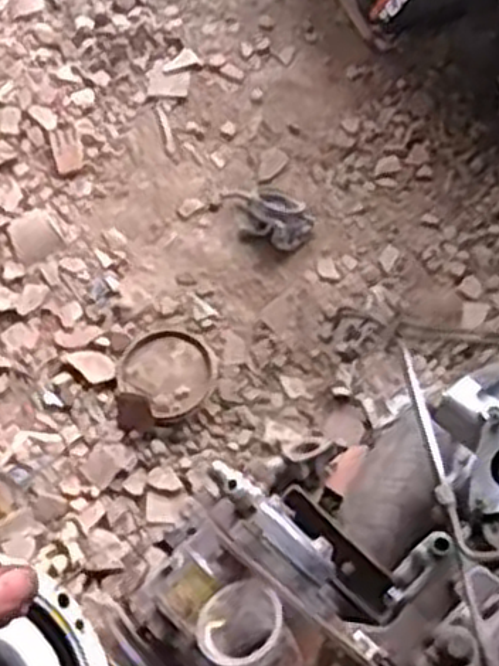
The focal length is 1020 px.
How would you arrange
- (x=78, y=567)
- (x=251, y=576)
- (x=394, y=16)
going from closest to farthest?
(x=251, y=576), (x=78, y=567), (x=394, y=16)

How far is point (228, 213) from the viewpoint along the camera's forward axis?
5.089 feet

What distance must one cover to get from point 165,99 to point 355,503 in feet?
2.375

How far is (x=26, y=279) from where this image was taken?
4.986ft

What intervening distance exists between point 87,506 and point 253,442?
0.251m

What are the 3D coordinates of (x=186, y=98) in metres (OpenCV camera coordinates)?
(-0.101, -0.371, 1.624)

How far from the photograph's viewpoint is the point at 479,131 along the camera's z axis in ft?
5.225

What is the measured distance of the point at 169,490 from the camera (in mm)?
1424

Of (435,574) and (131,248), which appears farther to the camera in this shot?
(131,248)

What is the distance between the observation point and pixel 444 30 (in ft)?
5.279

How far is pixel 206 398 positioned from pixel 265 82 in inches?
20.66

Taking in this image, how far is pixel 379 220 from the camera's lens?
5.136 ft

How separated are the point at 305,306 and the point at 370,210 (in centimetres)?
19.3

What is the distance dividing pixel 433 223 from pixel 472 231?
60mm

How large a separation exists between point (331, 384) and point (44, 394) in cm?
41.7

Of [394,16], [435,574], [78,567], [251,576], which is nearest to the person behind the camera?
[251,576]

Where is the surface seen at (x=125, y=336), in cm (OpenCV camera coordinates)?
(-18.4, 0.6, 149.9)

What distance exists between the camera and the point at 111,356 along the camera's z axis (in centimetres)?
148.9

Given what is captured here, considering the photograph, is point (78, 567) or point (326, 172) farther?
point (326, 172)

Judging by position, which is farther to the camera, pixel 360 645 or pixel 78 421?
pixel 78 421

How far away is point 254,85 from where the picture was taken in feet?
5.315

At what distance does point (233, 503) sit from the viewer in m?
0.859

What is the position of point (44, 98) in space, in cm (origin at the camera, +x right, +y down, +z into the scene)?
(-32.5, -37.1, 160.8)
